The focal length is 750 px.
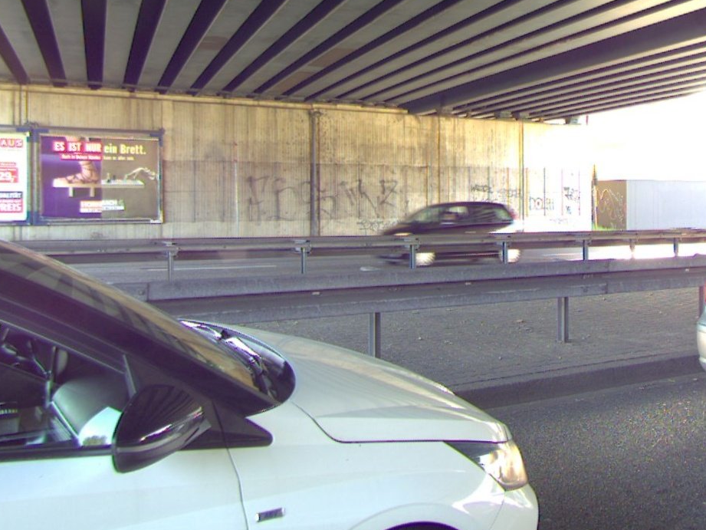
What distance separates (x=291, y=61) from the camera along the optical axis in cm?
2340

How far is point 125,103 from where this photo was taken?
24463mm

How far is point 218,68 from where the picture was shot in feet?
74.3

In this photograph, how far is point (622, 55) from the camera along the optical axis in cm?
2084

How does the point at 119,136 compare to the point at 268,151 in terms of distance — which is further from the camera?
the point at 268,151

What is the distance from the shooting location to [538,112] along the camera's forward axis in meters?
33.5

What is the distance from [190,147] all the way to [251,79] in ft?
10.2

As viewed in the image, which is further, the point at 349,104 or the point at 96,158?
the point at 349,104

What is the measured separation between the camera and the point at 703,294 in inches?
197

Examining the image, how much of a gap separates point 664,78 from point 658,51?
622 centimetres

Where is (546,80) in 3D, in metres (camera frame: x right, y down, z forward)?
(6.59, -5.99, 24.90)

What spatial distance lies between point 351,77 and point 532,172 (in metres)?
11.2

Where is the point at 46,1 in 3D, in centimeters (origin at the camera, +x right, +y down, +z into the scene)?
(-602, -499, 1488)

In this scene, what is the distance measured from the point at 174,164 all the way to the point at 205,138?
53.2 inches

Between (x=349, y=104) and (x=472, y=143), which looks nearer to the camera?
(x=349, y=104)

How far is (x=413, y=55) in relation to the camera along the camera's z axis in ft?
71.1

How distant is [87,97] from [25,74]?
1887 mm

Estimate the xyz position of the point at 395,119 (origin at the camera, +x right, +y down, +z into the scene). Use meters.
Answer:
(1.65, -5.46, 28.94)

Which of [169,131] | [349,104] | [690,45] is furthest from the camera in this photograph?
[349,104]

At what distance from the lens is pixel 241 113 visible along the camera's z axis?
1031 inches

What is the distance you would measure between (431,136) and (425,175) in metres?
1.50

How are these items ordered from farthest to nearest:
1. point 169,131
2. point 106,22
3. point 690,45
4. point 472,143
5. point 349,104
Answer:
point 472,143, point 349,104, point 169,131, point 690,45, point 106,22

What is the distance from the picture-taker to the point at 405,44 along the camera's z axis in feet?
64.0
